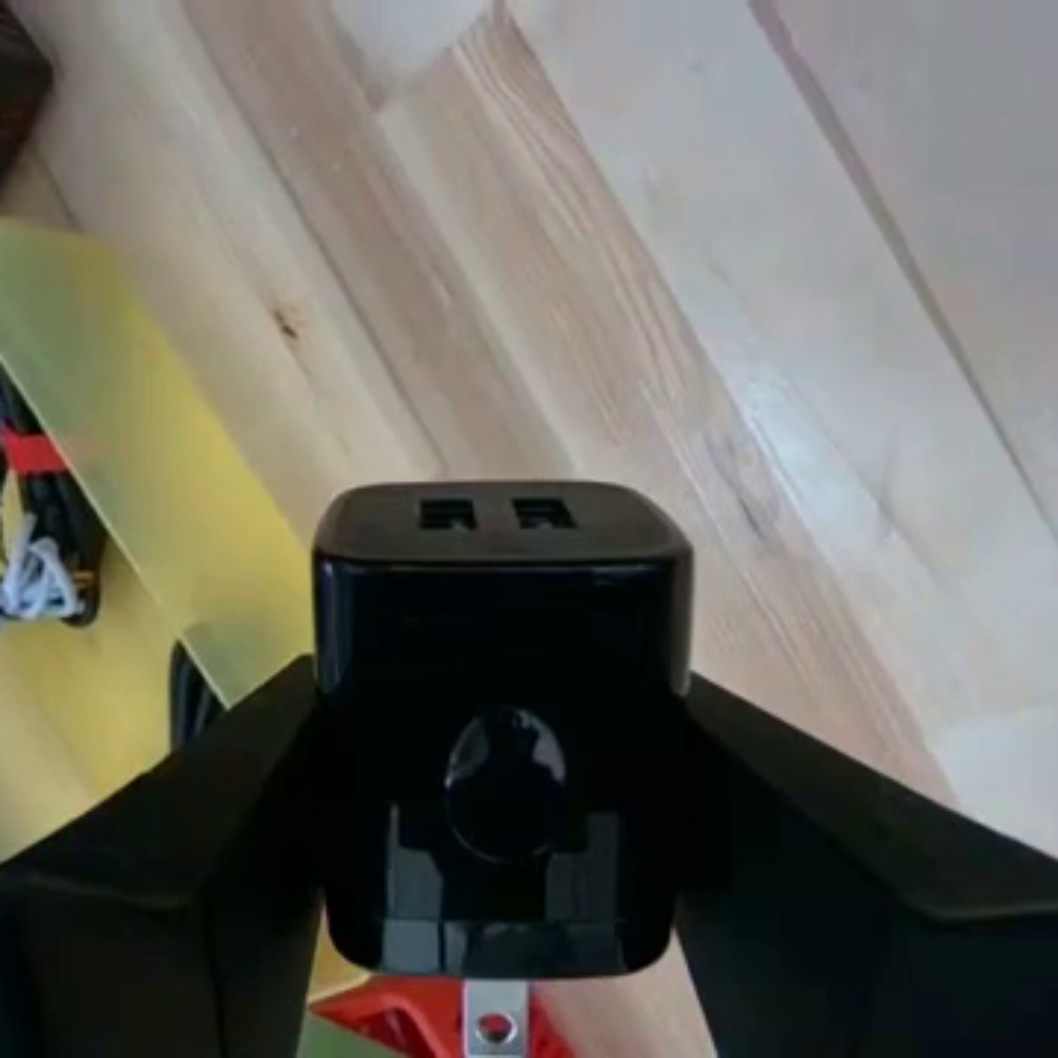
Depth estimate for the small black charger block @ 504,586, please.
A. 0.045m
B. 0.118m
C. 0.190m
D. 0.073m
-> D. 0.073m
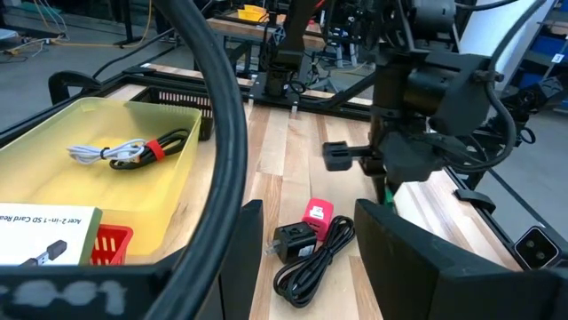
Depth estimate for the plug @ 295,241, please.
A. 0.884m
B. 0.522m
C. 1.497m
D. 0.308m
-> D. 0.308m
